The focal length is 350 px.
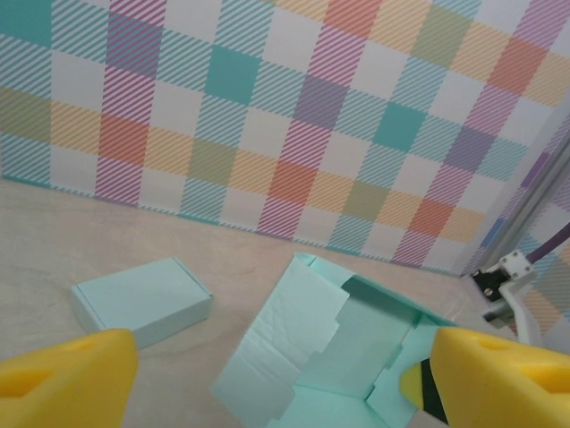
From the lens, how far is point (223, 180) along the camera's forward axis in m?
0.741

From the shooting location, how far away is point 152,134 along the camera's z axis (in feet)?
2.229

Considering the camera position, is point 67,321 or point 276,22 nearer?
point 67,321

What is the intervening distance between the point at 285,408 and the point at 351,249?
2.277 feet

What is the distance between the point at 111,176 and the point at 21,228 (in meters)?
0.196

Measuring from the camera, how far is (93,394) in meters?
0.074

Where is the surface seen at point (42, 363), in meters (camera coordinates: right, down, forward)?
(-0.050, 0.031, 0.071)

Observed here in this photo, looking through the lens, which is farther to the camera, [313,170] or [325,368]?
[313,170]

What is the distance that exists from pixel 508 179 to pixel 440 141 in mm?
212

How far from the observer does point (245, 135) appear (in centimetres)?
70.0

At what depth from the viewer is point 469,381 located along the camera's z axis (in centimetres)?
7.7

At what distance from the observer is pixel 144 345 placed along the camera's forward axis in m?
0.441

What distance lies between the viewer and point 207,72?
63.8 cm

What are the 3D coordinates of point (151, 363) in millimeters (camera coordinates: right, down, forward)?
(-165, 185, 428)

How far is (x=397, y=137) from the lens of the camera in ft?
2.415

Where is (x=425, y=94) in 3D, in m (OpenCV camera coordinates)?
(0.279, -0.238, 0.699)

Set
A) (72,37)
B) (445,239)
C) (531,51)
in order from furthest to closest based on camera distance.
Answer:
(445,239), (531,51), (72,37)

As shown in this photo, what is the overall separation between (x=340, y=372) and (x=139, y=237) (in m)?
0.467

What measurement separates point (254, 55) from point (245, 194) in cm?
27.9

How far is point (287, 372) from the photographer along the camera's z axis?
0.615ft

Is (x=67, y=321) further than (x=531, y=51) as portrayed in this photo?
No

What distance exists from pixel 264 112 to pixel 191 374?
475 millimetres

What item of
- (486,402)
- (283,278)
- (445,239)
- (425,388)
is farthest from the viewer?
(445,239)
